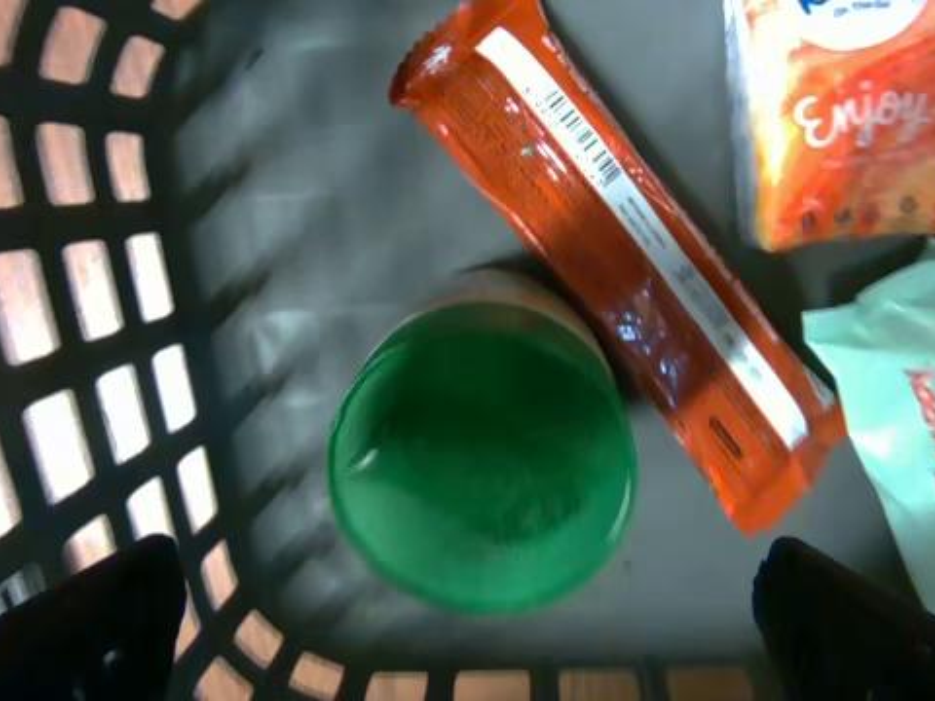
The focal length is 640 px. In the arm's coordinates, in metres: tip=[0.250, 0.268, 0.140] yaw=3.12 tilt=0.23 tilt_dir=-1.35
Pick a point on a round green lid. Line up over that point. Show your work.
Round green lid: pixel (484, 458)
Spot straight below the gripper: (469, 474)
Gap right in the image: about 0.003 m
Gap up in the image: about 0.004 m
Image right, in the arm's axes = (cos(yaw), sin(yaw)) = (cos(3.12), sin(3.12)) = (-1.000, 0.022)
Image up, in the arm's axes = (-sin(yaw), cos(yaw)) = (-0.022, -1.000)
Move = gap right * image right + gap up * image up = 0.003 * (-1.000, 0.022) + 0.004 * (-0.022, -1.000) = (-0.003, -0.004) m
Goal = tip + move = (0.250, 0.268) + (-0.003, -0.004) = (0.247, 0.264) m
Distance to move = sqrt((-0.003)^2 + (-0.004)^2) = 0.005 m
Lined up before moving (within 0.02 m)? 0.005 < 0.02, so yes
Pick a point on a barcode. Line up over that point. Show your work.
Barcode: pixel (567, 119)
Spot straight below the gripper: (469, 474)
Gap right in the image: about 0.023 m
Gap up in the image: about 0.077 m
Image right, in the arm's axes = (cos(yaw), sin(yaw)) = (cos(3.12), sin(3.12)) = (-1.000, 0.022)
Image up, in the arm's axes = (-sin(yaw), cos(yaw)) = (-0.022, -1.000)
Move = gap right * image right + gap up * image up = 0.023 * (-1.000, 0.022) + 0.077 * (-0.022, -1.000) = (-0.025, -0.076) m
Goal = tip + move = (0.250, 0.268) + (-0.025, -0.076) = (0.225, 0.192) m
Distance to move = sqrt((-0.025)^2 + (-0.076)^2) = 0.080 m
Lined up before moving (within 0.02 m)? 0.080 >= 0.02, so no
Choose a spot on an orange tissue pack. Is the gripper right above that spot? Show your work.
Orange tissue pack: pixel (850, 117)
Spot straight below the gripper: (469, 474)
Gap right in the image: about 0.093 m
Gap up in the image: about 0.077 m
Image right, in the arm's axes = (cos(yaw), sin(yaw)) = (cos(3.12), sin(3.12)) = (-1.000, 0.022)
Image up, in the arm's axes = (-sin(yaw), cos(yaw)) = (-0.022, -1.000)
Move = gap right * image right + gap up * image up = 0.093 * (-1.000, 0.022) + 0.077 * (-0.022, -1.000) = (-0.095, -0.075) m
Goal = tip + move = (0.250, 0.268) + (-0.095, -0.075) = (0.155, 0.193) m
Distance to move = sqrt((-0.095)^2 + (-0.075)^2) = 0.121 m
Lined up (within 0.02 m)? 0.121 >= 0.02, so no
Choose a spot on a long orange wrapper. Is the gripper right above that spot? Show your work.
Long orange wrapper: pixel (635, 263)
Spot straight below the gripper: (469, 474)
Gap right in the image: about 0.044 m
Gap up in the image: about 0.038 m
Image right, in the arm's axes = (cos(yaw), sin(yaw)) = (cos(3.12), sin(3.12)) = (-1.000, 0.022)
Image up, in the arm's axes = (-sin(yaw), cos(yaw)) = (-0.022, -1.000)
Move = gap right * image right + gap up * image up = 0.044 * (-1.000, 0.022) + 0.038 * (-0.022, -1.000) = (-0.045, -0.037) m
Goal = tip + move = (0.250, 0.268) + (-0.045, -0.037) = (0.205, 0.231) m
Distance to move = sqrt((-0.045)^2 + (-0.037)^2) = 0.058 m
Lined up (within 0.02 m)? 0.058 >= 0.02, so no
